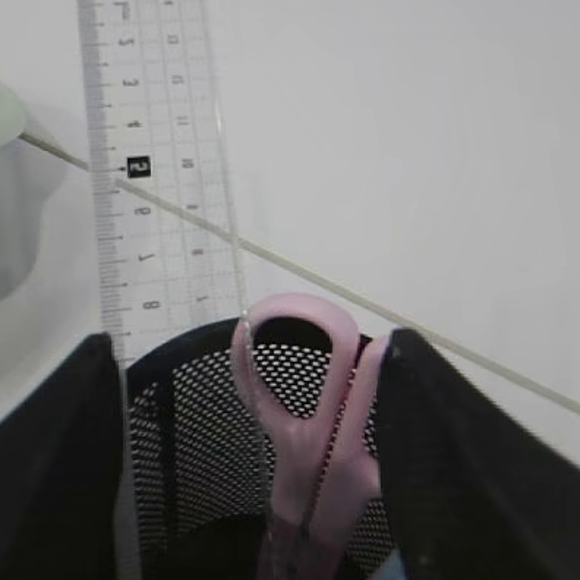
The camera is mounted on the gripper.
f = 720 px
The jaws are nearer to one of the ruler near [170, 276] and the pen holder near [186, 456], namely the ruler.
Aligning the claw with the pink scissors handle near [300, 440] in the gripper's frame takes 1.2 centimeters to the right and 3.7 centimeters down.
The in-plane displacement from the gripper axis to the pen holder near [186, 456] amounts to 1.4 centimeters to the left and 5.2 centimeters down.
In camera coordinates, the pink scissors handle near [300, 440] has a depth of 15.4 centimeters.
